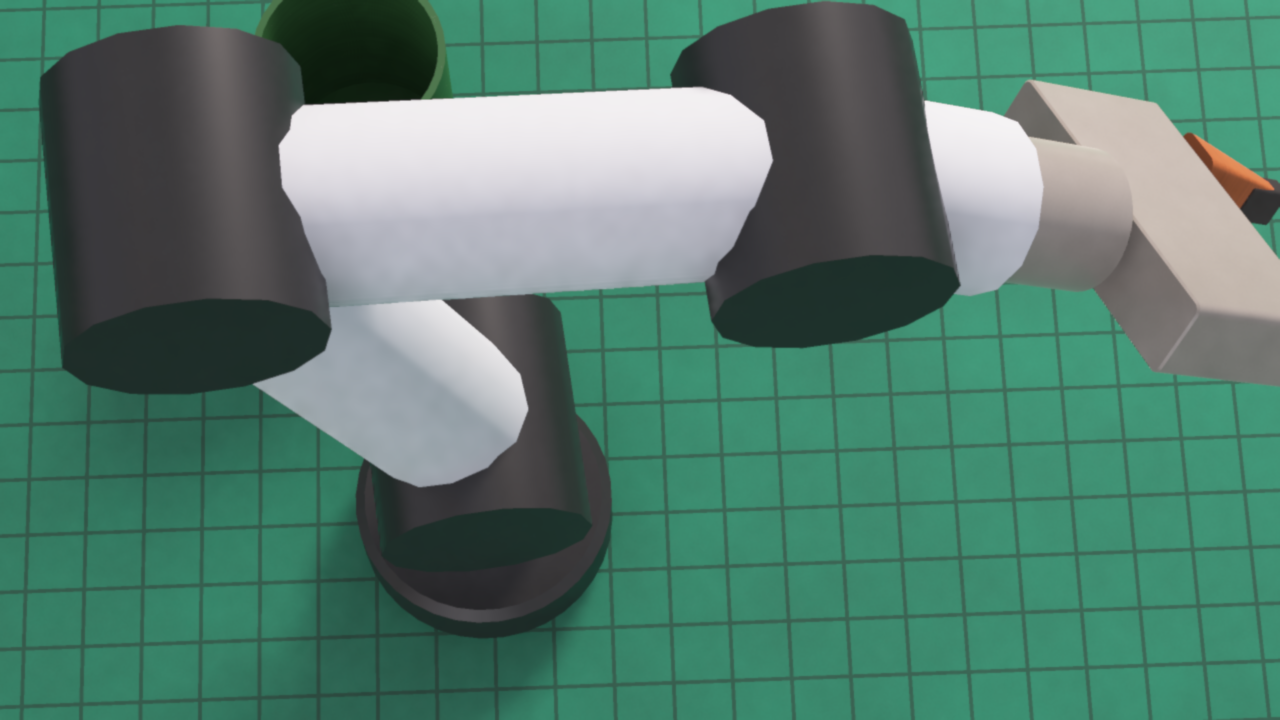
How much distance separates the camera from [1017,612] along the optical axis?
1.213 metres

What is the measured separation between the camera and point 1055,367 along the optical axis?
124.8 cm

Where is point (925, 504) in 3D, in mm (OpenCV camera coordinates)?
(119, 60, 1228)

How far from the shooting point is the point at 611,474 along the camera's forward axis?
48.50 inches

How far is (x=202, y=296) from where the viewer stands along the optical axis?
829 mm

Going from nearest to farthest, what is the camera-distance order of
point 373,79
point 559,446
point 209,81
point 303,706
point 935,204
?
point 209,81 < point 935,204 < point 559,446 < point 303,706 < point 373,79

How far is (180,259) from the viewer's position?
0.833 m

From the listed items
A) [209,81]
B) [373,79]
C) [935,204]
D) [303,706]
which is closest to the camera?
[209,81]

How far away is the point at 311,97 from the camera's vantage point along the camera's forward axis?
127.4 centimetres

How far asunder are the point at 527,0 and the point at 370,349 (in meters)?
0.387

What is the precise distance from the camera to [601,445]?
48.67 inches

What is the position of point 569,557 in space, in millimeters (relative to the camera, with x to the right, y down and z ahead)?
(-28, 79, 1184)

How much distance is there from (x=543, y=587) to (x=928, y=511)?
0.168 metres

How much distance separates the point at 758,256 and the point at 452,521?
22.1 cm

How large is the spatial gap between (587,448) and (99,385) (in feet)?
1.141

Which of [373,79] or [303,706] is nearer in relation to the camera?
[303,706]

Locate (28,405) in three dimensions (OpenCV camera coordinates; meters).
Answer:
(-0.257, 0.019, 1.242)

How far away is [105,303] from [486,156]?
123 mm

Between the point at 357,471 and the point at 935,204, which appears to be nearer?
the point at 935,204

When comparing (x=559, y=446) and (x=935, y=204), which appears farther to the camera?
(x=559, y=446)

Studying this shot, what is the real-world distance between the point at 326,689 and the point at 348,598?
3.9 cm

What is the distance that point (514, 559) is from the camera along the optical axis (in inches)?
44.52

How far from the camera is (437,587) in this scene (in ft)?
3.871
